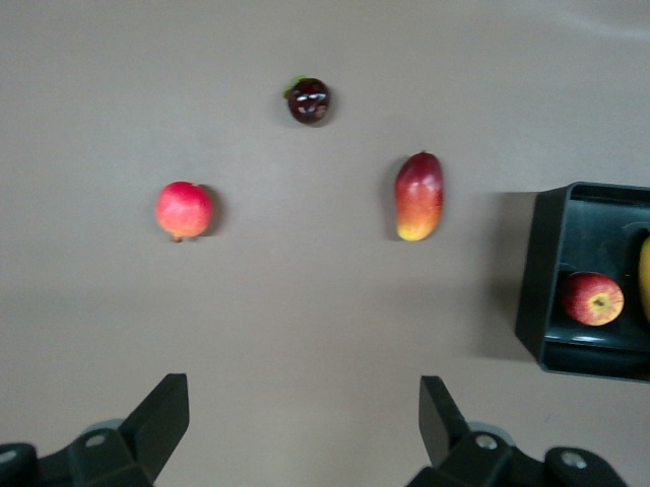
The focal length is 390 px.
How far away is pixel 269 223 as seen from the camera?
59.8cm

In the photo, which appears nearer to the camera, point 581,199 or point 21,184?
point 581,199

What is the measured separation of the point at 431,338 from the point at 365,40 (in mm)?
451

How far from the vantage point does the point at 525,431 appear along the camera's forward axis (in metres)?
0.61

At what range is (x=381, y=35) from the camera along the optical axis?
1.827 ft

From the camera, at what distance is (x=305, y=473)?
2.108 feet

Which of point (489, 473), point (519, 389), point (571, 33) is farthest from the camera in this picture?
point (519, 389)

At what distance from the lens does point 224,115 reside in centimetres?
58.3

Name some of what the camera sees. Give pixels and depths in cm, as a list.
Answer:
- oblong red-yellow fruit [418,196]: 52.5 cm
- small dark purple fruit [307,101]: 52.7 cm
- apple [591,298]: 51.9 cm
- larger red round fruit [184,210]: 53.3 cm
- box [538,264]: 53.4 cm

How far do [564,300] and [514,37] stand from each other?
375 mm

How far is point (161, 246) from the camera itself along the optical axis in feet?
2.01

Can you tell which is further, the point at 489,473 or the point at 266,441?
the point at 266,441

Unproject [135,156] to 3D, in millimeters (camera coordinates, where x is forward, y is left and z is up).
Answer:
(598, 294, 139)

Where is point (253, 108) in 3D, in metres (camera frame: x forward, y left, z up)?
(0.579, 0.110, 0.207)

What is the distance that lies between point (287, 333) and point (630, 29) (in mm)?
649

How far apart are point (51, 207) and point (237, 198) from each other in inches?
11.79

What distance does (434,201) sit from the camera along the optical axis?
1.732 feet

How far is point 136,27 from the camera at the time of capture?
1.889 feet
